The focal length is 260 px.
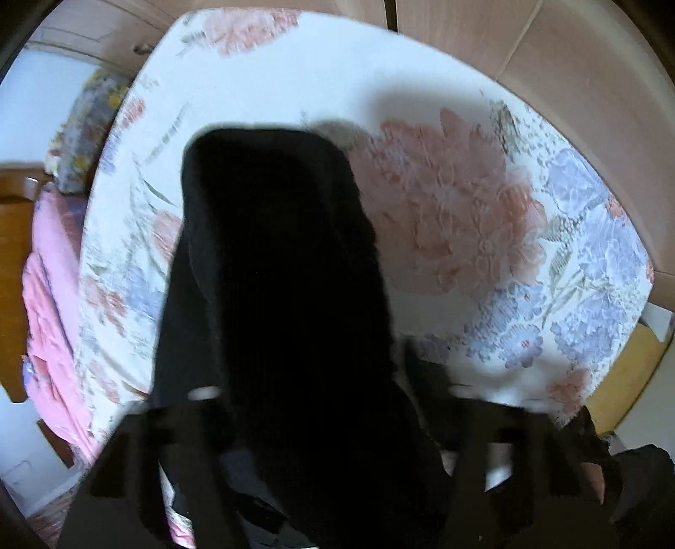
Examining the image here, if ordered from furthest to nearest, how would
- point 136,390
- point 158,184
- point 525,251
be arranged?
point 136,390, point 158,184, point 525,251

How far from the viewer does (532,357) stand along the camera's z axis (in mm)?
129

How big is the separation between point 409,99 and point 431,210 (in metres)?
0.070

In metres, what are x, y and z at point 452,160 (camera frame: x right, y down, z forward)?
(0.065, -0.066, 0.125)

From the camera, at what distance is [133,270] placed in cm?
19.5

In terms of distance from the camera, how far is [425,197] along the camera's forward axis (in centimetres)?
13.3

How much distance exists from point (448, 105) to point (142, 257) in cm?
26.4

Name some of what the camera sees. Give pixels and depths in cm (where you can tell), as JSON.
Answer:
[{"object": "patterned pillow", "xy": [91, 127]}, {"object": "floral bedsheet", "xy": [422, 110], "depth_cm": 12.3}, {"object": "fabric", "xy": [274, 275]}]

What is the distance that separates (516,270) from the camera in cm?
12.6

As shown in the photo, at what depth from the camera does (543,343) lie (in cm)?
12.6

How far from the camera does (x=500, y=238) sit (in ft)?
0.418

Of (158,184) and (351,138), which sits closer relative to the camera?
(351,138)

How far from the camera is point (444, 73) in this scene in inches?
4.45

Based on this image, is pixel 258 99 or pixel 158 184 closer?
pixel 258 99

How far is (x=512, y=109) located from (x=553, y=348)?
0.156 metres

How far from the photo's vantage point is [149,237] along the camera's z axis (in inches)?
7.17

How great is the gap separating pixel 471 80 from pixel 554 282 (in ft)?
0.442

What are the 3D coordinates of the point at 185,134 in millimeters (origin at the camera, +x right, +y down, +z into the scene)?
(-118, -113, 156)
